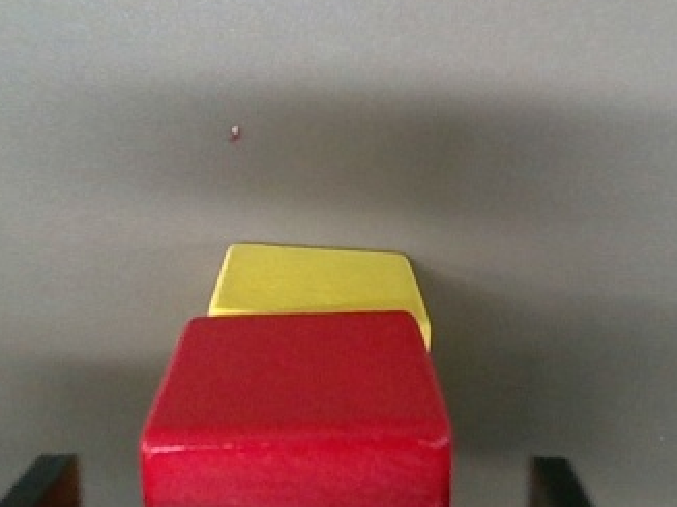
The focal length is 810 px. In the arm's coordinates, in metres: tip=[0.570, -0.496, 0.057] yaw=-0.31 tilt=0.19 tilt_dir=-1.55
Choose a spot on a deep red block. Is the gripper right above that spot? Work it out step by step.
Deep red block: at (297, 499)
Spot straight below the gripper: (305, 479)
Offset right in the image ≈ -0.001 m
Offset up in the image ≈ 0.023 m (measured parallel to the ground, though from here the point appears below the landing spot)
Image right, in the arm's axes = (cos(yaw), sin(yaw)) = (cos(-0.31), sin(-0.31)) = (0.952, -0.305)
Image up, in the arm's axes = (-sin(yaw), cos(yaw)) = (0.305, 0.952)
Move = offset right × image right + offset up × image up = -0.001 × (0.952, -0.305) + 0.023 × (0.305, 0.952) = (0.006, 0.022) m
Goal = tip + move = (0.570, -0.496) + (0.006, 0.022) = (0.576, -0.474) m
Length of the move = √(0.006² + 0.022²) = 0.023 m
Lined up (within 0.02 m)? 0.023 ≥ 0.02, so no
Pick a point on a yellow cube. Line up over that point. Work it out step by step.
Yellow cube: at (315, 284)
Spot straight below the gripper: (305, 479)
Offset right in the image ≈ 0.003 m
Offset up in the image ≈ 0.027 m
Image right, in the arm's axes = (cos(yaw), sin(yaw)) = (cos(-0.31), sin(-0.31)) = (0.952, -0.305)
Image up, in the arm's axes = (-sin(yaw), cos(yaw)) = (0.305, 0.952)
Move = offset right × image right + offset up × image up = 0.003 × (0.952, -0.305) + 0.027 × (0.305, 0.952) = (0.011, 0.025) m
Goal = tip + move = (0.570, -0.496) + (0.011, 0.025) = (0.581, -0.471) m
Length of the move = √(0.011² + 0.025²) = 0.027 m
Lined up already (within 0.02 m)? 0.027 ≥ 0.02, so no
